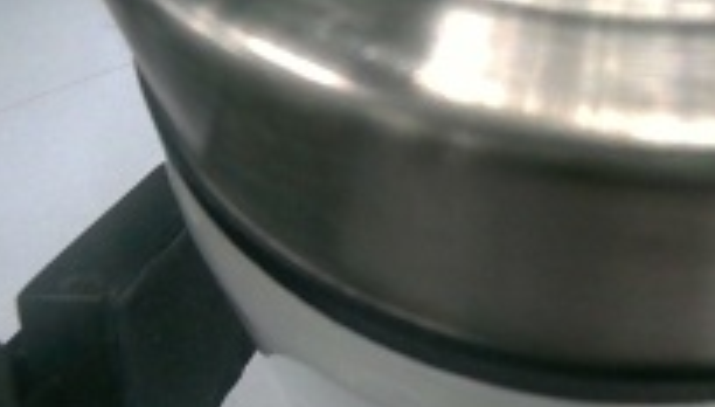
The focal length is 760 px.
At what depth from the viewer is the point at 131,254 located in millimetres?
73

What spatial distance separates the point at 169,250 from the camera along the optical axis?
0.074 meters

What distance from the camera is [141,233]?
76 millimetres

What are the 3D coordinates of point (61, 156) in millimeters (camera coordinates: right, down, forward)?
(-82, -14, 231)

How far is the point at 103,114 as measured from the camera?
9.35 inches

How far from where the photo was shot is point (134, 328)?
7.0 centimetres

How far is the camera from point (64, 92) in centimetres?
24.5

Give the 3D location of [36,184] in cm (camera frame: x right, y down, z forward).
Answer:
(-8.6, -0.6, 22.7)

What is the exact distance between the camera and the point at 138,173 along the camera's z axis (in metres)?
0.222

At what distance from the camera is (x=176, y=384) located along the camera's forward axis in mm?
77

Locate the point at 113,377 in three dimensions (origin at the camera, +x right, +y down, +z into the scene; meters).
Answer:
(-0.020, 0.014, 0.070)

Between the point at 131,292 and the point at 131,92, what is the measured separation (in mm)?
182

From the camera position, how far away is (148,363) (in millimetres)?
72
